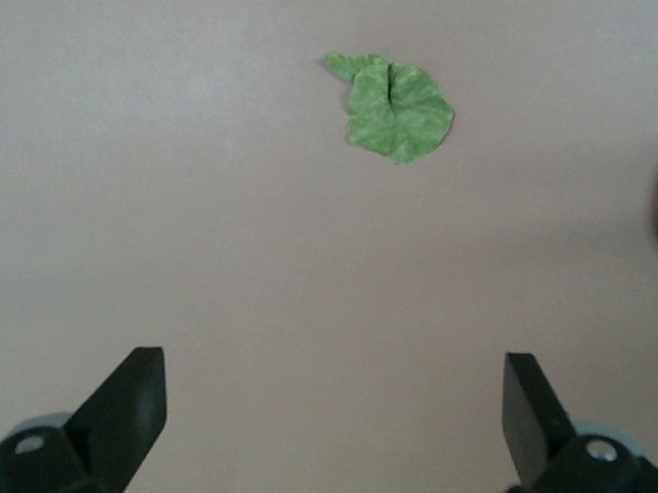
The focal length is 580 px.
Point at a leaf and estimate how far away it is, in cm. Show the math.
Pixel: (398, 109)
Edge pixels: (380, 56), (412, 160)
Span in pixels = sqrt((412 - 380)**2 + (160 - 56)**2) = 109 px
Actual span ~ 11.5 cm
Depth = focal length * actual span / span in pixels = 580 * 11.5 / 109 = 61.2 cm
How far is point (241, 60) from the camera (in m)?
0.619
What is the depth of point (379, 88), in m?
0.606
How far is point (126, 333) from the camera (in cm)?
65.6
